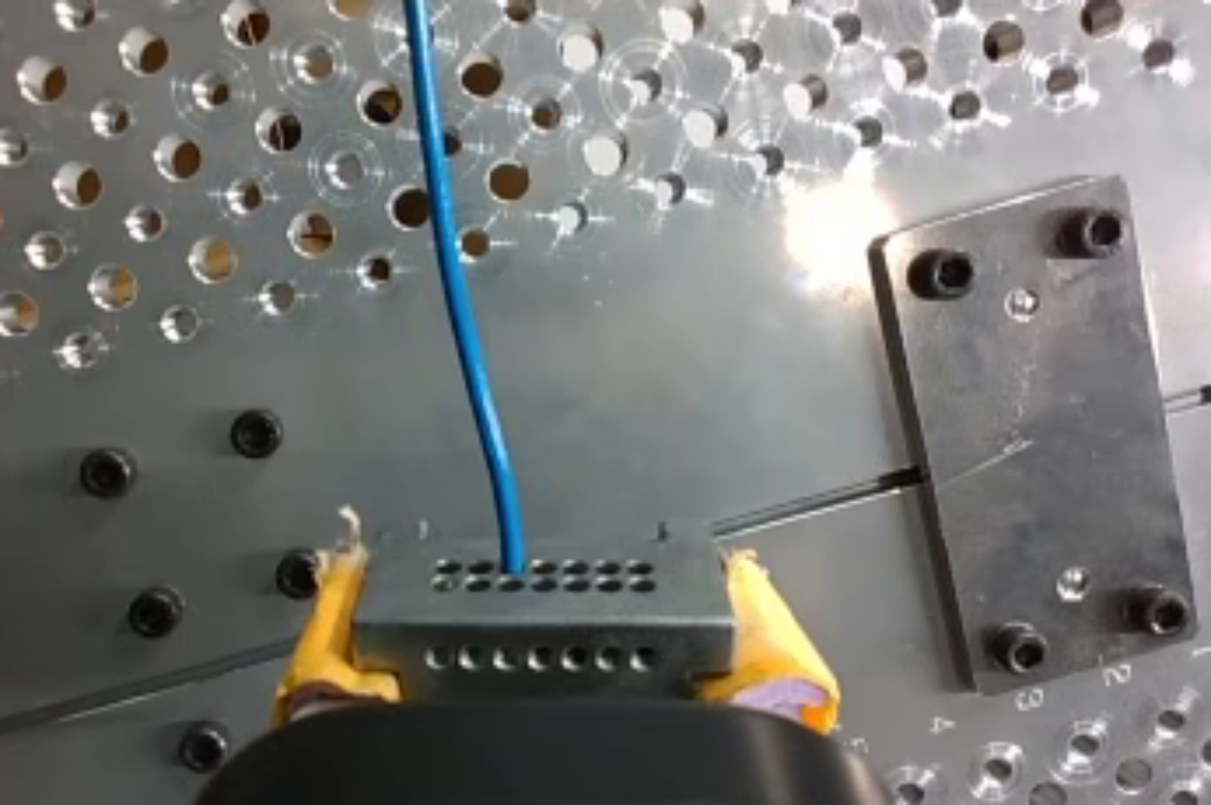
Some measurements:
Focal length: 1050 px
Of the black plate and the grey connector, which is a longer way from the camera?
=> black plate
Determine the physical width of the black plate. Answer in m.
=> 0.051
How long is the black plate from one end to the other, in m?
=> 0.100
